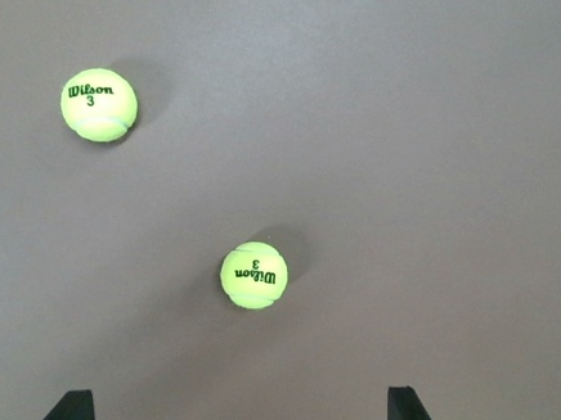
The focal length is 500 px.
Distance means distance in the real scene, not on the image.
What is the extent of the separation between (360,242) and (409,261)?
6.2 centimetres

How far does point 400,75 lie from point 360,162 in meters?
0.102

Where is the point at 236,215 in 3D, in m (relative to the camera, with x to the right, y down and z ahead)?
(-0.048, 0.006, 0.539)

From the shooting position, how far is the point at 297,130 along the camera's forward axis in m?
0.532

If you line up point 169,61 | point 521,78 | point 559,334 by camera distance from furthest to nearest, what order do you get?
point 559,334 → point 521,78 → point 169,61

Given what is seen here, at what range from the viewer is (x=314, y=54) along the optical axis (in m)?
0.522

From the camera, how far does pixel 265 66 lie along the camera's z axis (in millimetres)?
519

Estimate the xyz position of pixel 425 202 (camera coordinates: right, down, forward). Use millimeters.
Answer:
(162, -9, 559)

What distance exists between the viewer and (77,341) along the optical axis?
541 mm

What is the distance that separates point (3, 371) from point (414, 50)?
56.8 centimetres

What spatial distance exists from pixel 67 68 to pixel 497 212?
0.490 metres

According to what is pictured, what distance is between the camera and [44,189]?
0.514 metres

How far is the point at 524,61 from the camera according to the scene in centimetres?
54.6

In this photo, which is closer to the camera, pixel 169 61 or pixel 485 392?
pixel 169 61

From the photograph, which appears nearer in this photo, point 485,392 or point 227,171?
point 227,171

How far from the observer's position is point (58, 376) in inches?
21.48

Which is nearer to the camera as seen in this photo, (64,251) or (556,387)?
(64,251)

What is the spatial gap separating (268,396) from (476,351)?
254 mm

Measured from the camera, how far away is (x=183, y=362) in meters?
0.558

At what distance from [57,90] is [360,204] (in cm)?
33.9

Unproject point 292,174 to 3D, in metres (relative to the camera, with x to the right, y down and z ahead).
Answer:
(0.013, -0.039, 0.538)

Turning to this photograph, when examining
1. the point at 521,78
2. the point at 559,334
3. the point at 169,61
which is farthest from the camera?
the point at 559,334

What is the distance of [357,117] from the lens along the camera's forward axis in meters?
0.537
